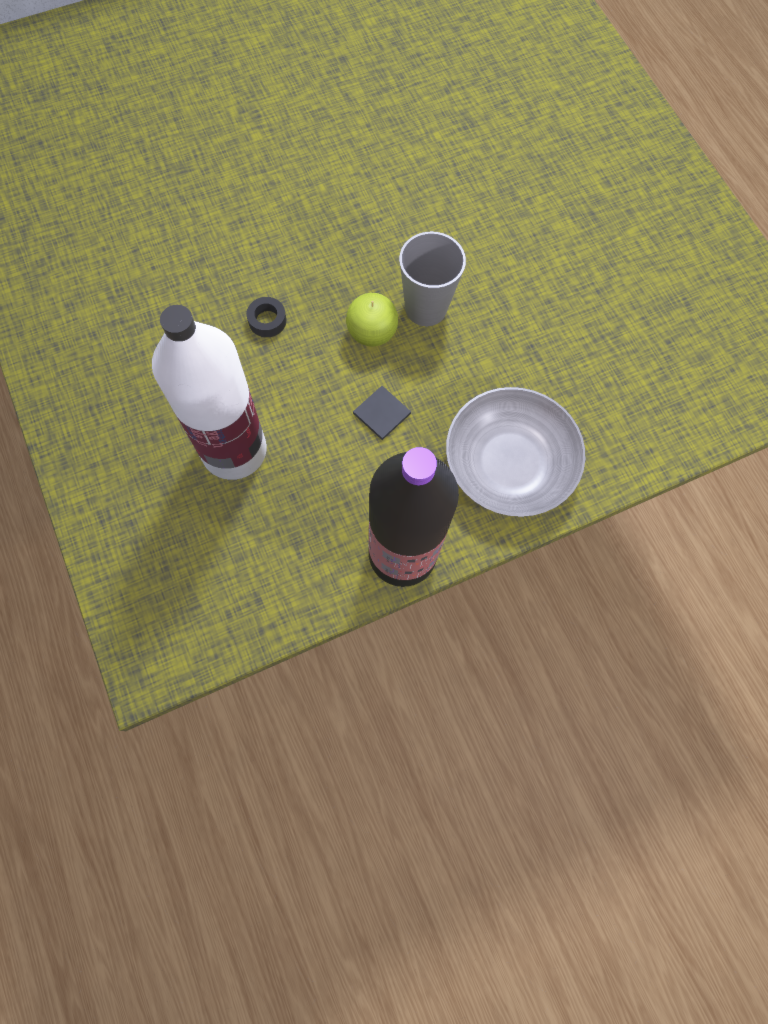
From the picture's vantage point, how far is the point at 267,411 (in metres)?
0.995

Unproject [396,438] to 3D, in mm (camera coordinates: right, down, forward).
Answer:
(17, -99, 987)

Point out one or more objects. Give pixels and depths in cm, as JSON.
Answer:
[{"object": "bottle", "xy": [209, 394], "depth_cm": 74.3}, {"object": "tile", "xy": [382, 412], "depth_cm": 99.0}]

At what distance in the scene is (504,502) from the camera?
94.9 centimetres

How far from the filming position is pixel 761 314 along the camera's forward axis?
1061 millimetres

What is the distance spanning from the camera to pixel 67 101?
1152mm

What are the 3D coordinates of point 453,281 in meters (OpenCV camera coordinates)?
(0.089, -0.295, 0.937)

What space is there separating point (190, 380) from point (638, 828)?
55.44 inches

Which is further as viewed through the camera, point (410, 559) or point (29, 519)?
point (29, 519)

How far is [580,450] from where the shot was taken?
950 mm

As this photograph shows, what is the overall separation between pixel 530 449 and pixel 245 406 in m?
0.389

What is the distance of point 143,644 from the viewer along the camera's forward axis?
89.5 cm

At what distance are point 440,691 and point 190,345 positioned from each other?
117.0 cm

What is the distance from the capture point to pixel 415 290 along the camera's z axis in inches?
37.52

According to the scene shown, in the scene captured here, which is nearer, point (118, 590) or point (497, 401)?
point (118, 590)

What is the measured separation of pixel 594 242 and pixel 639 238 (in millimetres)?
69

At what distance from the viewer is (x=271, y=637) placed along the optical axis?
0.901 metres

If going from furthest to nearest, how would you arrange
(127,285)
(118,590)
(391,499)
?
(127,285)
(118,590)
(391,499)
